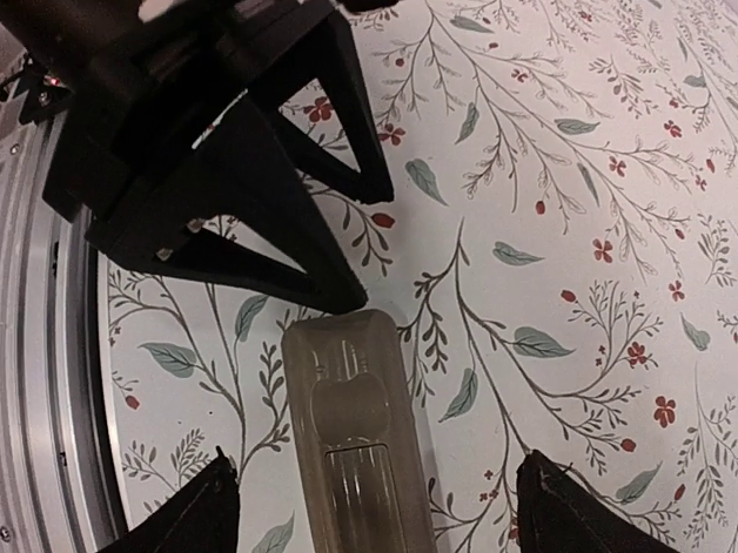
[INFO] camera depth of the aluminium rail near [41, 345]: 17.7 cm
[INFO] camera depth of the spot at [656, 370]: 16.8 cm
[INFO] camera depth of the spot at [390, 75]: 22.9 cm
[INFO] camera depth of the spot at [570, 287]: 18.4 cm
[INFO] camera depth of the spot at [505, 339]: 17.7 cm
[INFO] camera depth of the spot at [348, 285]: 12.5 cm
